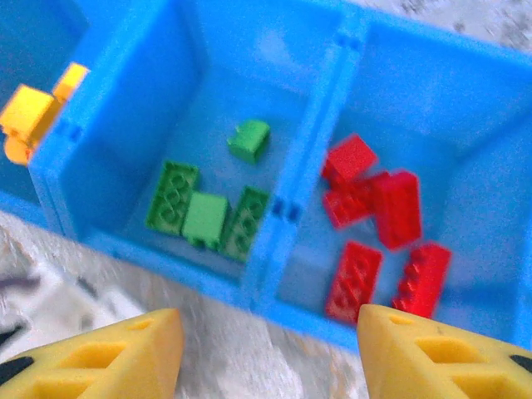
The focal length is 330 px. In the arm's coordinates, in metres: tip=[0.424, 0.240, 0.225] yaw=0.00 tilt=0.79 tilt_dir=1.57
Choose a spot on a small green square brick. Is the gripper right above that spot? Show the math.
Small green square brick: pixel (208, 212)
Where the gripper would land: (269, 319)
Error right in the picture ~ -0.051 m
Error up in the picture ~ 0.086 m
Picture right, in the arm's axes = (cos(yaw), sin(yaw)) = (cos(0.00), sin(0.00)) = (1.000, 0.000)
Picture up, in the arm's axes = (-sin(yaw), cos(yaw)) = (0.000, 1.000)
Move = error right * picture right + error up * picture up = -0.051 * (1.000, 0.000) + 0.086 * (0.000, 1.000) = (-0.051, 0.086) m
Target = tip + move = (0.424, 0.240) + (-0.051, 0.086) = (0.373, 0.326) m
Distance to move = sqrt((-0.051)**2 + 0.086**2) = 0.100 m
Lined up (within 0.02 m)? 0.100 >= 0.02, so no
